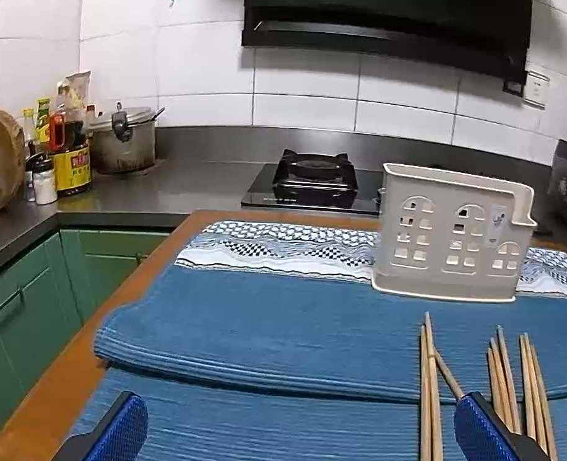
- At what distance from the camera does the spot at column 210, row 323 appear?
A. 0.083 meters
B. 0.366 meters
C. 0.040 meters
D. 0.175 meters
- B.
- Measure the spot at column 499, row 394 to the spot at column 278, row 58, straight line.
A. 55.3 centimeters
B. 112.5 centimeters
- B.
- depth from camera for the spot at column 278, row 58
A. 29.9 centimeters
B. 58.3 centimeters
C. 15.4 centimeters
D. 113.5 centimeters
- D.
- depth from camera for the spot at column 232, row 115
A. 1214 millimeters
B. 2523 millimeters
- A.
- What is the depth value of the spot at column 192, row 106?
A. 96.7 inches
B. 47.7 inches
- B.
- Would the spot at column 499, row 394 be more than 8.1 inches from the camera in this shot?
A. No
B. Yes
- B.
